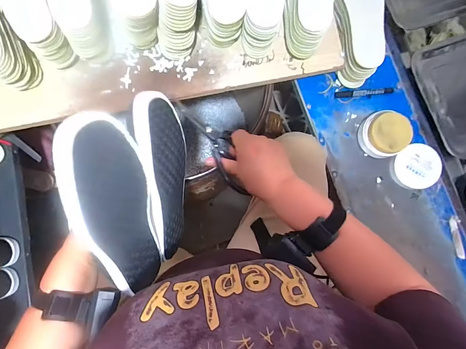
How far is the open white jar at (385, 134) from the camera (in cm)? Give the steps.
Edge pixels: (356, 134), (413, 134)
True span parallel to the image plane ≈ 13.0 cm
Span in the image = 413 − 356 = 57 px
Focal length ≈ 270 px
Depth = focal length × true span / span in the image = 270 × 13.0 / 57 = 61.6 cm
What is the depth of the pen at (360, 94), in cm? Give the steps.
Edge pixels: (334, 94), (394, 89)
True span parallel to the image plane ≈ 14.3 cm
Span in the image = √((394 − 334)² + (94 − 89)²) = 60 px
Depth = focal length × true span / span in the image = 270 × 14.3 / 60 = 64.3 cm
